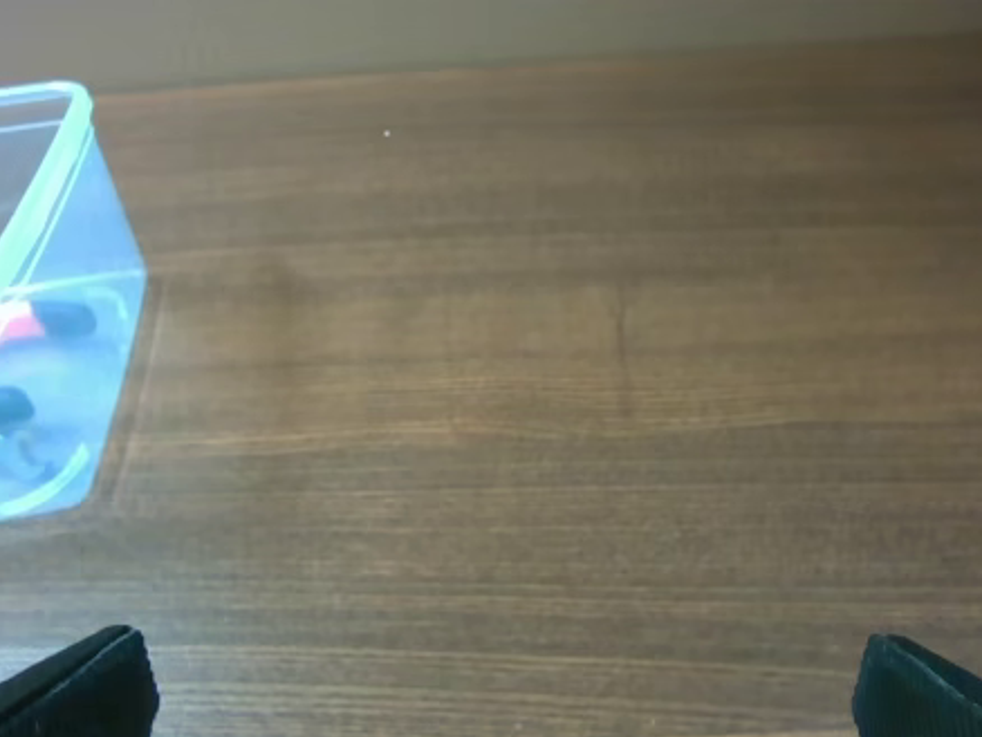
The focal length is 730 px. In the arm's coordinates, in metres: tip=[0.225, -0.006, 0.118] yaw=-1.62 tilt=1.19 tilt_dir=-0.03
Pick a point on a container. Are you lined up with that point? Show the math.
Container: pixel (1, 292)
Spot straight below the gripper: below the image
Gap right in the image ≈ -0.163 m
Gap up in the image ≈ 0.141 m
Image right, in the arm's axes = (cos(yaw), sin(yaw)) = (cos(-1.62), sin(-1.62)) = (-0.049, -0.999)
Image up, in the arm's axes = (-sin(yaw), cos(yaw)) = (0.999, -0.049)
Move = gap right × image right + gap up × image up = -0.163 × (-0.049, -0.999) + 0.141 × (0.999, -0.049) = (0.149, 0.156) m
Goal = tip + move = (0.225, -0.006) + (0.149, 0.156) = (0.374, 0.150) m
Distance to move = √(0.149² + 0.156²) = 0.216 m
Lined up (within 0.02 m)? 0.216 ≥ 0.02, so no
